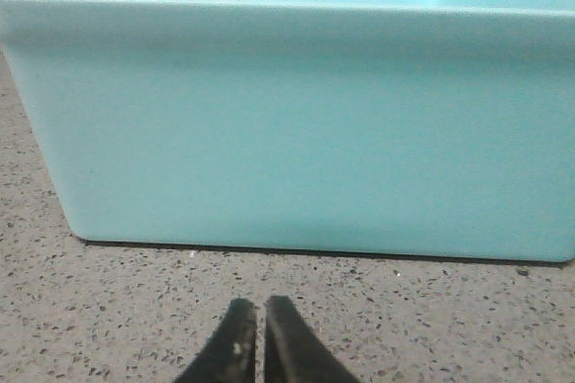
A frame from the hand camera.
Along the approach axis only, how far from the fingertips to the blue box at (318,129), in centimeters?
7.3 centimeters

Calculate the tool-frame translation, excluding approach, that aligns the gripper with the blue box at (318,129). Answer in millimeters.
right: 22 millimeters, up: 41 millimeters

